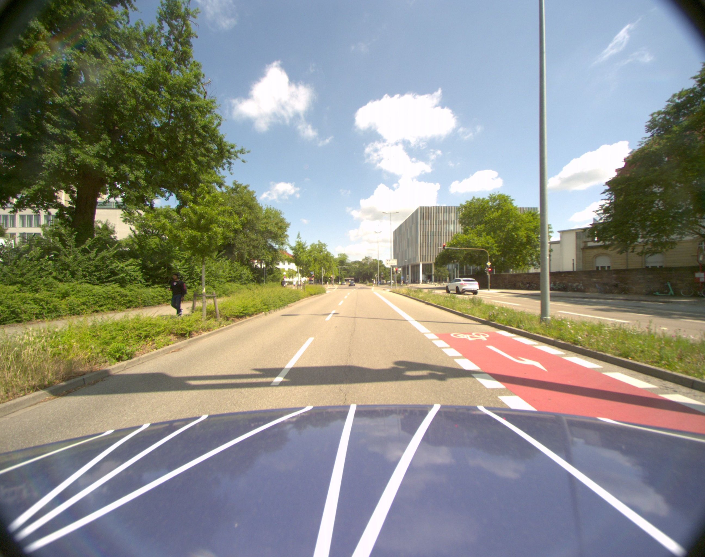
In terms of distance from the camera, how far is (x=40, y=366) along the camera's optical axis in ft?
12.1

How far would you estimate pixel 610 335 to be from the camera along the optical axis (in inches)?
237

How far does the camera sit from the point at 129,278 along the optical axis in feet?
39.9

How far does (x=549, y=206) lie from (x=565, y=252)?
2738 inches

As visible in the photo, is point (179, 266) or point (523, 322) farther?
point (179, 266)

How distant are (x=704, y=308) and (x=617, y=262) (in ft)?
88.5

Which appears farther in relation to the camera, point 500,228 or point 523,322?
point 500,228

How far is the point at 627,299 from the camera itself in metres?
18.6

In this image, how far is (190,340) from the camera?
684cm

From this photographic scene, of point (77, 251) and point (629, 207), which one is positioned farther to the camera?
point (629, 207)

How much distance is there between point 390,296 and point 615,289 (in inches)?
818

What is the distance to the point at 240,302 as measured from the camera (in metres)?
10.5

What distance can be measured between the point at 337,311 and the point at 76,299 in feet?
34.5

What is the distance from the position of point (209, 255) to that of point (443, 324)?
27.2 ft

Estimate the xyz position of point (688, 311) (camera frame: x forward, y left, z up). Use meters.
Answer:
(13.53, -18.26, -1.62)

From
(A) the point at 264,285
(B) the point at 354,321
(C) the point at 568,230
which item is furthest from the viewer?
(C) the point at 568,230

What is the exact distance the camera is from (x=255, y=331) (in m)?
8.34

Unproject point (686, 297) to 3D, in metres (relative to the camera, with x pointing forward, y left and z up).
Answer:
(18.41, -24.77, -1.17)

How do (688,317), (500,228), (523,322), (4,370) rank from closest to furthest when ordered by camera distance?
(4,370)
(523,322)
(688,317)
(500,228)

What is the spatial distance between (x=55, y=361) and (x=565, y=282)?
122 ft

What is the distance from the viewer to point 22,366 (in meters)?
3.87

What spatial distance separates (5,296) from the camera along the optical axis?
25.3ft

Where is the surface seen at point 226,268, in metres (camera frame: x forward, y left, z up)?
(21.07, 10.86, 1.06)
